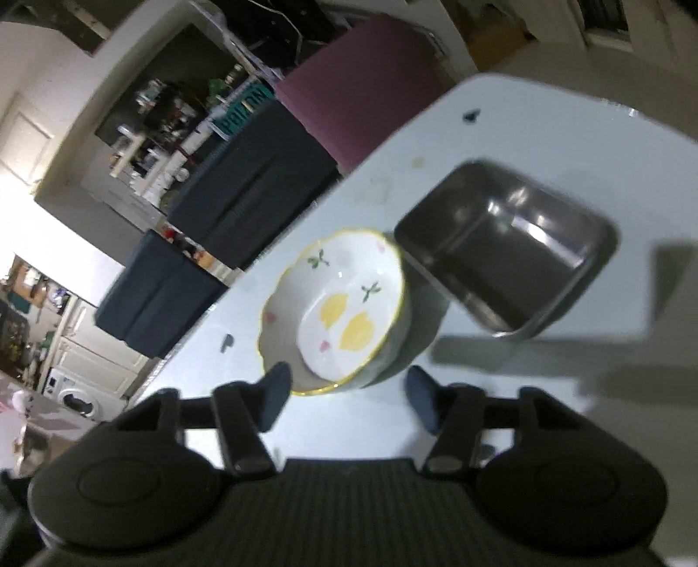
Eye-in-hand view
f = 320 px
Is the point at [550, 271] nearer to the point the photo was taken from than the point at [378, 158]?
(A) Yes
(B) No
(A)
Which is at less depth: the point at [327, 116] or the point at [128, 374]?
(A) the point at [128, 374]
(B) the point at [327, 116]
(B)
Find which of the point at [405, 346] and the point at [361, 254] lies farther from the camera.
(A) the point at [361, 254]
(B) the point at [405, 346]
(A)
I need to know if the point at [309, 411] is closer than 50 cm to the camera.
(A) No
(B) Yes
(B)
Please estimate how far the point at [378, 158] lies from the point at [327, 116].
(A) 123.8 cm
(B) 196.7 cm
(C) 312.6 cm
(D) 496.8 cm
(A)
